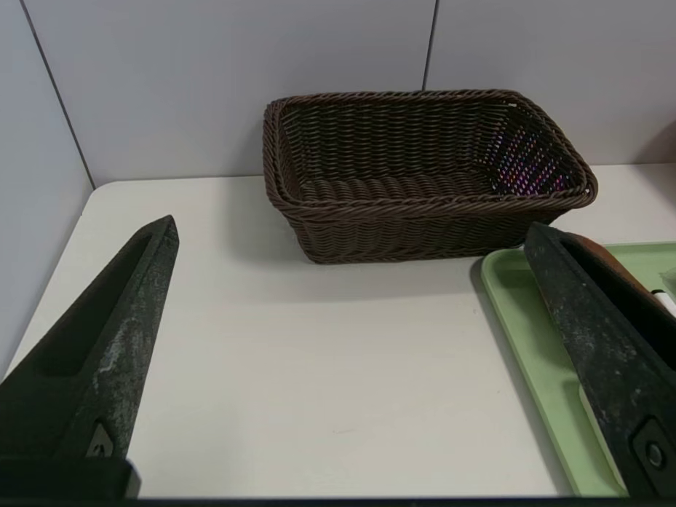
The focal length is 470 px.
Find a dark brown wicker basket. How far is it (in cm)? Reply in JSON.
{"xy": [424, 173], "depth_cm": 58.0}
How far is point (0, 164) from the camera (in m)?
0.404
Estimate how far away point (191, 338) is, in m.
0.416
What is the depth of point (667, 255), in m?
0.485
